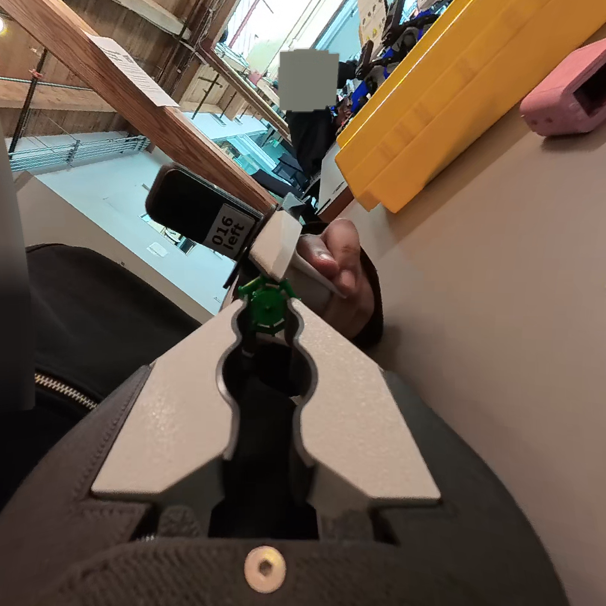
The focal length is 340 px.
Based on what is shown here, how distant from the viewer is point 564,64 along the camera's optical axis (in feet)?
0.894

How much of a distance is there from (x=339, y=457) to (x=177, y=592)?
3.7 centimetres

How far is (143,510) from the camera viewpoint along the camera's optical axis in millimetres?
55

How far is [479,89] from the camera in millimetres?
380

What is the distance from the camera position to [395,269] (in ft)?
1.140

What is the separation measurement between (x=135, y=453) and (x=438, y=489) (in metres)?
0.060

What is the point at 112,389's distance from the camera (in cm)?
23.5

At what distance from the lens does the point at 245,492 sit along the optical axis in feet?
0.721

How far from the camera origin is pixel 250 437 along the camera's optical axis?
0.259 meters

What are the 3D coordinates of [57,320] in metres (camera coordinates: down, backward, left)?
(0.015, -0.255, 0.198)

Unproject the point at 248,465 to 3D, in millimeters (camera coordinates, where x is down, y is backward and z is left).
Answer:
(119, -237, 41)

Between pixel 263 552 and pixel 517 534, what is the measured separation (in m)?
0.043

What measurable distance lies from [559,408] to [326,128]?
2612 millimetres

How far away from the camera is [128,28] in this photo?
164.53 inches

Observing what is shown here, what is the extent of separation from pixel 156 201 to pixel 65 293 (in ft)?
0.420

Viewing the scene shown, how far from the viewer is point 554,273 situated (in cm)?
19.5

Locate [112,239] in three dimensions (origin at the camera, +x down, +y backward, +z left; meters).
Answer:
(-0.662, -3.575, 2.068)

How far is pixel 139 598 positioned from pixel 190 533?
1.2 centimetres
